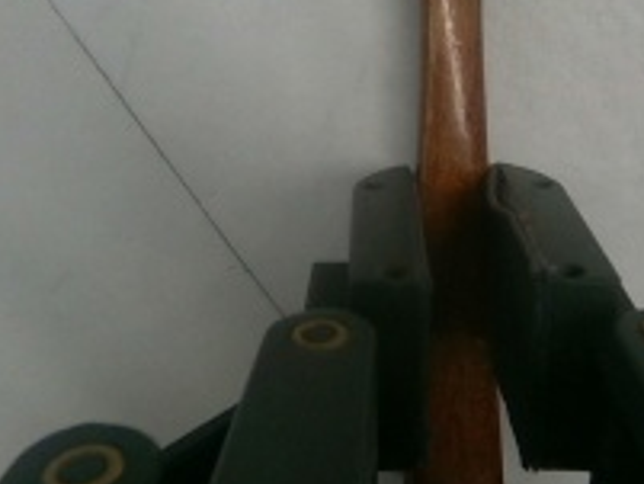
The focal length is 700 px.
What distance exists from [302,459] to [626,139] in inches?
3.29

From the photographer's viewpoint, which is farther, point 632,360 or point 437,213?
point 437,213

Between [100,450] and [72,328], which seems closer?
[100,450]

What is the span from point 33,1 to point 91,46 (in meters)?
0.012

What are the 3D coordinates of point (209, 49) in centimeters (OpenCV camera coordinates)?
(-1.8, -3.1, 11.4)

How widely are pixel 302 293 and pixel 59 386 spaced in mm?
44

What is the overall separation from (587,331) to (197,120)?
7.2 centimetres

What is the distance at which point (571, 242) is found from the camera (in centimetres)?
7.6

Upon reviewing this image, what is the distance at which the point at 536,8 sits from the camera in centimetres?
10.8

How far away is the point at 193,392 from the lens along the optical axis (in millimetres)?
124

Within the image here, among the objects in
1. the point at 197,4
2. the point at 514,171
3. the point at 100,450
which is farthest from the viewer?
the point at 197,4

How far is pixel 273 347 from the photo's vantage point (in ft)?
0.230

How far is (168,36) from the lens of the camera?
114 mm

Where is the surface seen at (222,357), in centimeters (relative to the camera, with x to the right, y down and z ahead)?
(-1.6, 1.9, 12.3)

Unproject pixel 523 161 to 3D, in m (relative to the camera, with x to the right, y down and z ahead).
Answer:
(0.034, -0.013, 0.113)

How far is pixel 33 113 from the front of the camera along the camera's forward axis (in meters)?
0.117

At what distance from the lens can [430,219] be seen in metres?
0.093

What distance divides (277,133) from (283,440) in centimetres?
6.6

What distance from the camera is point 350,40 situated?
0.112m

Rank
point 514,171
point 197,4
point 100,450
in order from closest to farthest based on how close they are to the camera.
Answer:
point 100,450
point 514,171
point 197,4

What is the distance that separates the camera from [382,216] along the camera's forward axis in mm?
86

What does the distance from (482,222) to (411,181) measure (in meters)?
0.011
